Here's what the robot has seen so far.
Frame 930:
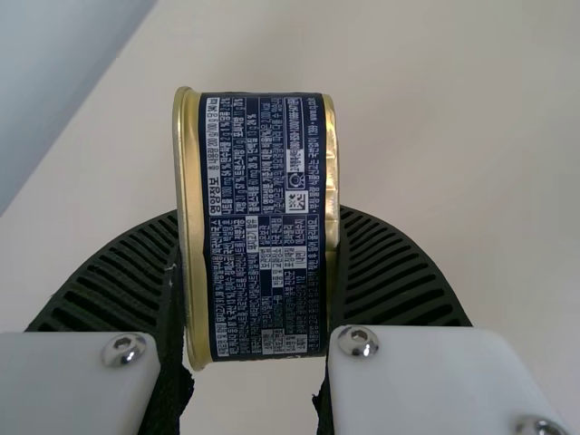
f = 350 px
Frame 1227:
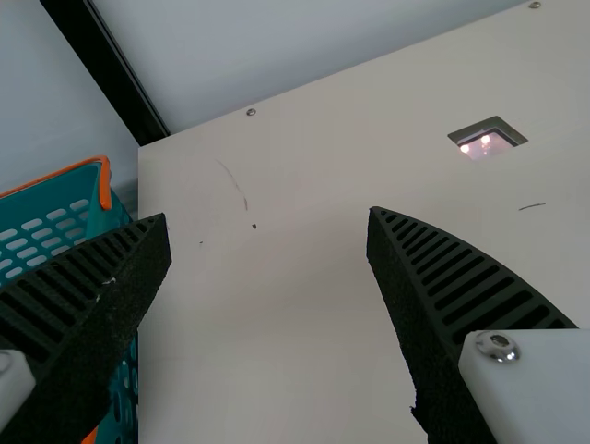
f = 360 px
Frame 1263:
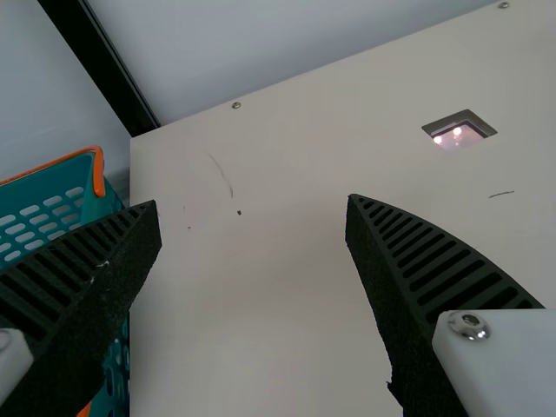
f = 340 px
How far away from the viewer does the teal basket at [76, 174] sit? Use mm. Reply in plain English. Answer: The camera depth at the teal basket at [76, 174] is 441 mm.
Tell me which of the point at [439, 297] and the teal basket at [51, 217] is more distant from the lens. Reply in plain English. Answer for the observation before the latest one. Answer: Out of the point at [439, 297] and the teal basket at [51, 217], the one further from the camera is the teal basket at [51, 217].
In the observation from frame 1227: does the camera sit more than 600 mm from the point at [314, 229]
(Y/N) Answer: N.
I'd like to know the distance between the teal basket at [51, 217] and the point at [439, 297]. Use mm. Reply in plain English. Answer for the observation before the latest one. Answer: Straight-line distance, the teal basket at [51, 217] to the point at [439, 297]: 513 mm.
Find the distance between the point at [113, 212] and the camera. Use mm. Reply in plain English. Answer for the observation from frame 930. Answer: Looking through the camera, the point at [113, 212] is about 344 mm away.
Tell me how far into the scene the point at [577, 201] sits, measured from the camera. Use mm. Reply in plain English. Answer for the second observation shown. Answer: The point at [577, 201] appears at a camera distance of 310 mm.
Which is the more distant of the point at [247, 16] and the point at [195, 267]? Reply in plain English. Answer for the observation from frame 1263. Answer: Of the two, the point at [247, 16] and the point at [195, 267], the farther is the point at [247, 16].
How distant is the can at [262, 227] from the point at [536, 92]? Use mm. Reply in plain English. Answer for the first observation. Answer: From the point at [536, 92] to the can at [262, 227] it is 268 mm.
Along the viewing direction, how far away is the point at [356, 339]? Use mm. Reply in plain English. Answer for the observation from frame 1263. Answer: The image puts the point at [356, 339] at a depth of 267 mm.
